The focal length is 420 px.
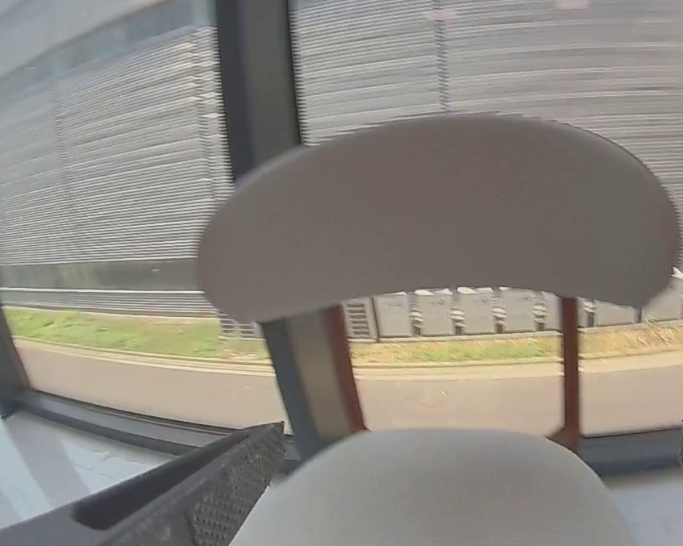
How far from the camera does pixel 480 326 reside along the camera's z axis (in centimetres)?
87.3

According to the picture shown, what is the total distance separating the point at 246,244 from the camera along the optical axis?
17.55 inches

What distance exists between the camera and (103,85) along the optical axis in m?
1.053

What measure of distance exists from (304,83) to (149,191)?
0.516 m

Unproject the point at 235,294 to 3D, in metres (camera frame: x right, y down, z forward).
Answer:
(-0.114, 0.024, 0.466)

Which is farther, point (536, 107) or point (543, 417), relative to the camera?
point (543, 417)

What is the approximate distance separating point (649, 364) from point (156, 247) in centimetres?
124.6

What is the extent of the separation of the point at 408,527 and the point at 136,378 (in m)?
1.140

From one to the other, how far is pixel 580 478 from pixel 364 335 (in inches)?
25.29

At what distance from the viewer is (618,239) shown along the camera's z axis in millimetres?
297

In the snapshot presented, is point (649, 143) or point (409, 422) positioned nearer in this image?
point (649, 143)

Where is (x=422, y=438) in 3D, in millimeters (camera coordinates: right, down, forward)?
(89, 199, 484)

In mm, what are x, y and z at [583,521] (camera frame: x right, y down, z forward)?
(204, 237, 313)

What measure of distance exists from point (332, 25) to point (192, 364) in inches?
36.22

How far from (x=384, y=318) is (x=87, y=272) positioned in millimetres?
938

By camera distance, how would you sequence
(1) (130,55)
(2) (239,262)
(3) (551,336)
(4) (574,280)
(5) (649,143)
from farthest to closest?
(1) (130,55)
(3) (551,336)
(5) (649,143)
(2) (239,262)
(4) (574,280)

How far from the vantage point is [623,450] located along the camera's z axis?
76.2 cm

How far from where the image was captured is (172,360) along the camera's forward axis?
1.196 m

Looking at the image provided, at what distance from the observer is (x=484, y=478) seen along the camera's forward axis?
0.400m

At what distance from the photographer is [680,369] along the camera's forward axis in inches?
29.10

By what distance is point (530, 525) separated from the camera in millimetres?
329

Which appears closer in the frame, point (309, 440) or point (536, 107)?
point (536, 107)

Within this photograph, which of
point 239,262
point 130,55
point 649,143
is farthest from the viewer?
point 130,55
